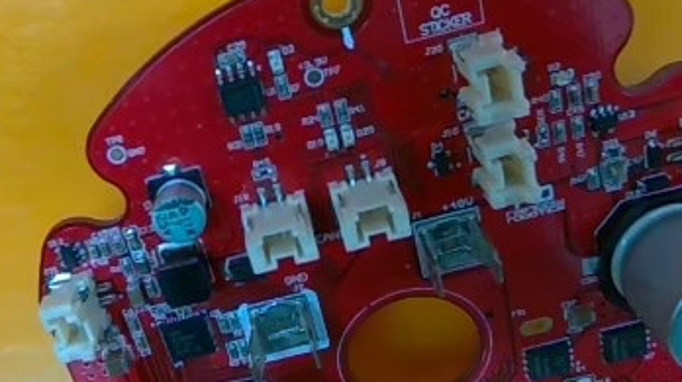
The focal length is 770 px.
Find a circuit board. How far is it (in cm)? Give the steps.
Pixel: (271, 177)
Endpoints: (54, 230), (596, 255)
Size in the image = sqrt((596 - 54)^2 + (255 - 230)^2) = 543 px
Real size ≈ 8.0 cm
Distance = focal length * real size / size in the image = 770 * 8.0 / 543 = 11.3 cm
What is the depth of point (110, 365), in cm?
11.6
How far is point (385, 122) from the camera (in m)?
0.107
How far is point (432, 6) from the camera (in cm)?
10.2
